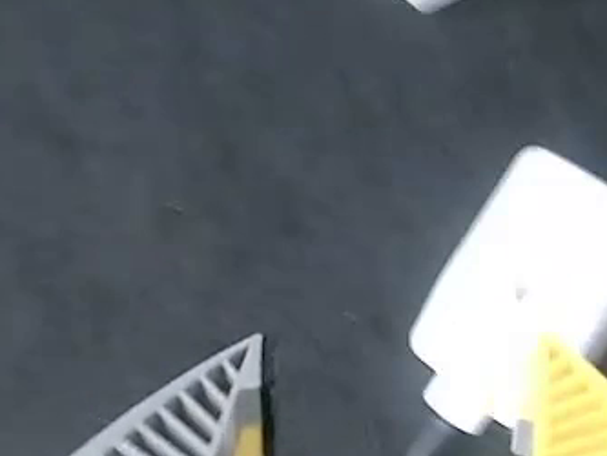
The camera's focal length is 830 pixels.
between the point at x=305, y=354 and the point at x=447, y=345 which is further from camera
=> the point at x=305, y=354
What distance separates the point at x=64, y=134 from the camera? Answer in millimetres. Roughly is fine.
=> 271 millimetres
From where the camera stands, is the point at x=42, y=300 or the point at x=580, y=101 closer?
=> the point at x=580, y=101
